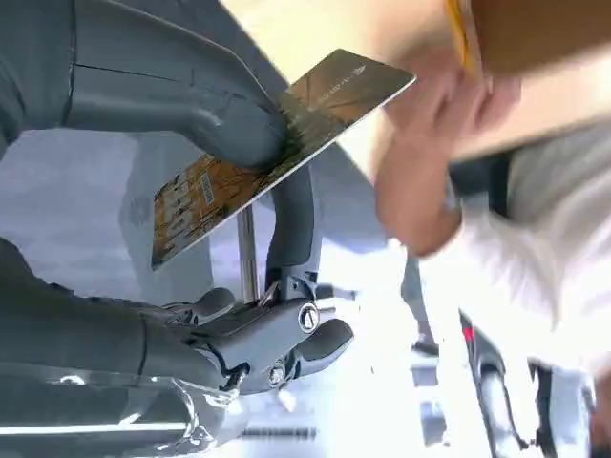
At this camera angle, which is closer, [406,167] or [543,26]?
[543,26]

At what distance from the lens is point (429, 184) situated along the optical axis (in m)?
0.512

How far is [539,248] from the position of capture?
2.162 ft

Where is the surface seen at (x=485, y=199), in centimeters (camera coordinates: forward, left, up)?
(81.5, -33.8, 5.5)

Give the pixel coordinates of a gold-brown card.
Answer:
[221,190]

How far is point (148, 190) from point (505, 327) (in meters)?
1.085

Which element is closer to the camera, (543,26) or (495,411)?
(543,26)

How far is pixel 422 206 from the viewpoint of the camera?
54.6 cm

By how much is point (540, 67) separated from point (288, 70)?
0.743 ft

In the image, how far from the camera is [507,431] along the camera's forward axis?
1600 mm

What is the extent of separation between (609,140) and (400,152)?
14.79 inches

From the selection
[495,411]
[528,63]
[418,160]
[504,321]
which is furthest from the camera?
[495,411]

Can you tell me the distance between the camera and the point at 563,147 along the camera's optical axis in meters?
0.689

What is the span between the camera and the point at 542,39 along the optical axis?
17.6 centimetres

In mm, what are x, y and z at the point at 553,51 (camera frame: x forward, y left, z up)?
(173, -98, 71)

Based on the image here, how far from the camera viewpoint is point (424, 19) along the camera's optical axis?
33.0cm

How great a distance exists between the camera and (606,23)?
169 millimetres

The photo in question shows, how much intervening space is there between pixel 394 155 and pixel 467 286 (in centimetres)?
25.5
